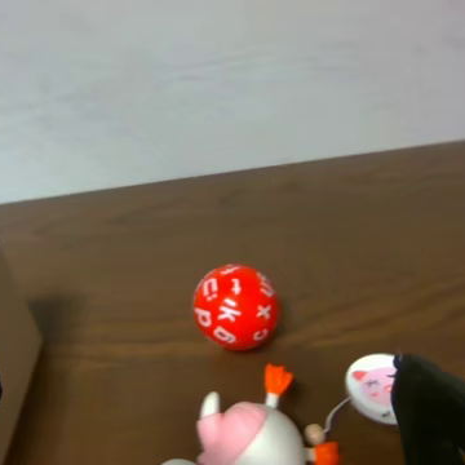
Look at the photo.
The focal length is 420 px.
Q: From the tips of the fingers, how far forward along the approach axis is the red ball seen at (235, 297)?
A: Around 6.6 in to go.
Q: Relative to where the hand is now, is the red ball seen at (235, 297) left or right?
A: The red ball seen at (235, 297)? right.
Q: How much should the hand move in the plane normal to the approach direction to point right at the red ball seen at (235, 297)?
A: It's 1.2 in to the right and 3.5 in down.
